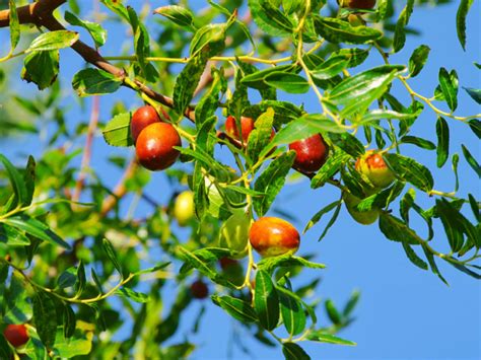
Say whether the yellow-green fruit at (235,233) sits closer to the lens than the surface at (355,106) does.
Nope.

Is the green leaf at (362,88) at less than 40 inches from the camera?
Yep.

How far away from the viewer does the ripening fruit at (157,146) sit in inches?
28.0 inches.

